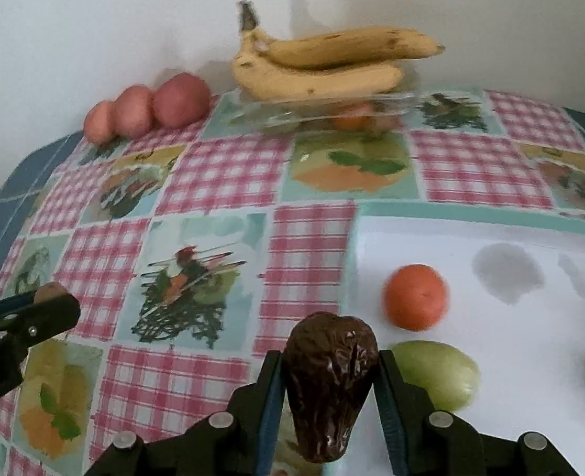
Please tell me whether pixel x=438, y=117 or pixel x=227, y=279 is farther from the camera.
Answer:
pixel x=438, y=117
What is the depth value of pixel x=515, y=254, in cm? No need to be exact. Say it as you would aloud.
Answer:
twenty centimetres
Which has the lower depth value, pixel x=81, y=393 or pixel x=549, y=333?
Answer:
pixel x=549, y=333
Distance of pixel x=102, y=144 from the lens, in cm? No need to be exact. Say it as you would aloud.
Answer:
forty-four centimetres
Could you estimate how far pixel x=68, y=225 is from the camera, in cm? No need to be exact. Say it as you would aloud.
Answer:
thirty-two centimetres
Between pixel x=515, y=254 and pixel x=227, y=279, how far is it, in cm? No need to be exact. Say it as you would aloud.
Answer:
twenty-two centimetres
